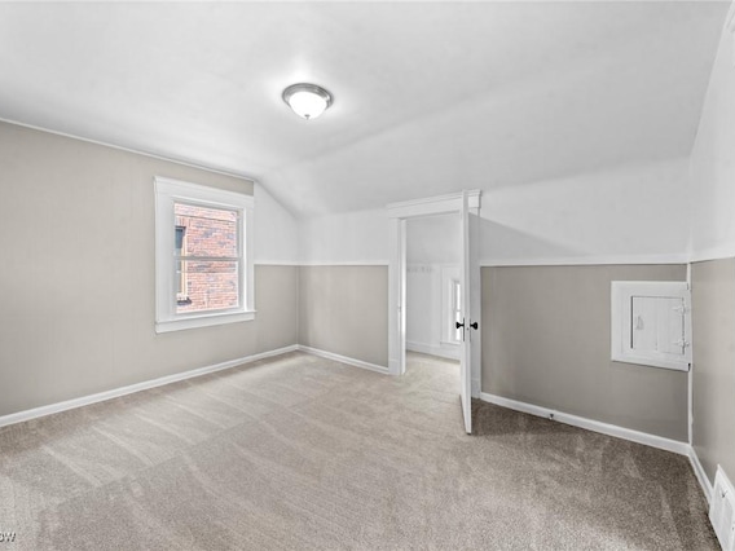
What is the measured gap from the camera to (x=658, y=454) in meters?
2.46

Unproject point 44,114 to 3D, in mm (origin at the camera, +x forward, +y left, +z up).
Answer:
(2669, 2520, 1255)

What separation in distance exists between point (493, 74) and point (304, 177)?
8.15 ft

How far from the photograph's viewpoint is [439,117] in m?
2.75

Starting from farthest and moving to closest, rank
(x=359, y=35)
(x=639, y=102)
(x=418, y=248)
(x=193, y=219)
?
(x=418, y=248), (x=193, y=219), (x=639, y=102), (x=359, y=35)

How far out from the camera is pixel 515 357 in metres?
3.21

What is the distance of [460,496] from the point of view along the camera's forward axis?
6.54 feet

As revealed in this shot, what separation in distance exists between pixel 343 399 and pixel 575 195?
8.80ft

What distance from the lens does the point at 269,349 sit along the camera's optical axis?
15.8ft

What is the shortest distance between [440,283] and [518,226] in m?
1.86

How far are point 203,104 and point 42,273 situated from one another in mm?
2012

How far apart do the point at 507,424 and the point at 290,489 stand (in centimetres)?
181

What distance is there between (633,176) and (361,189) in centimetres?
245

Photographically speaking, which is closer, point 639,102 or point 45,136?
point 639,102

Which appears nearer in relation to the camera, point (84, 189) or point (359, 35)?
point (359, 35)

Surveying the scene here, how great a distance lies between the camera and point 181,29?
180cm

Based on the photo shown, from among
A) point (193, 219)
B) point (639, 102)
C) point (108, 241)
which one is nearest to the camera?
point (639, 102)

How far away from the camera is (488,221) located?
3.36 meters

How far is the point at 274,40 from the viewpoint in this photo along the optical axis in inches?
74.3

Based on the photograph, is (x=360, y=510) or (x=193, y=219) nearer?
(x=360, y=510)

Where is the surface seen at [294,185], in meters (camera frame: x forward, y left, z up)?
(4.38, 0.92, 1.12)

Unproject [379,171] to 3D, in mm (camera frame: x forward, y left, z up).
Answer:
(3631, -119, 1071)

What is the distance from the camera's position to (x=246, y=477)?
2124 mm
